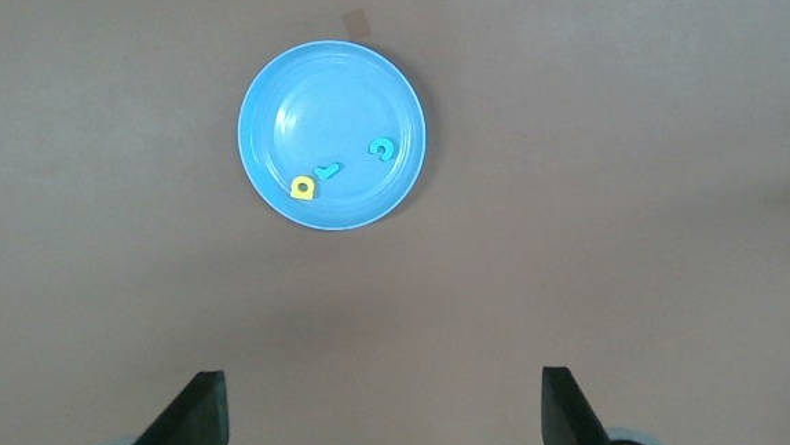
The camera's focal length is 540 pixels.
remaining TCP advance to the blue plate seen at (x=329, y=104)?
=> 416 millimetres
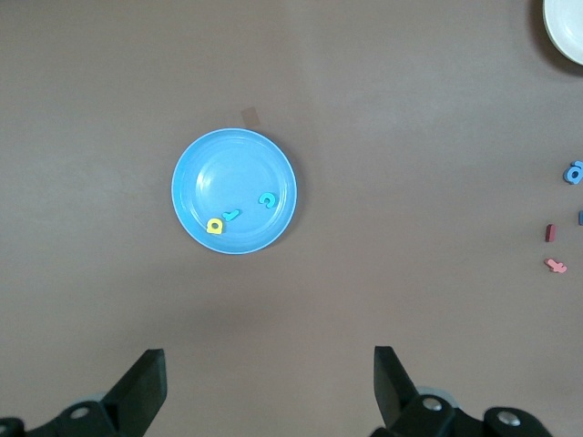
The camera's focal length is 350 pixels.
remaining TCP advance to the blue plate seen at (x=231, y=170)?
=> 413 millimetres
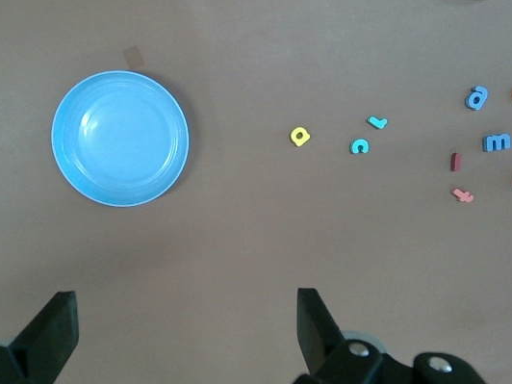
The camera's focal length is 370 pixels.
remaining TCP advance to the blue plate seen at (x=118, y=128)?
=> 396 millimetres
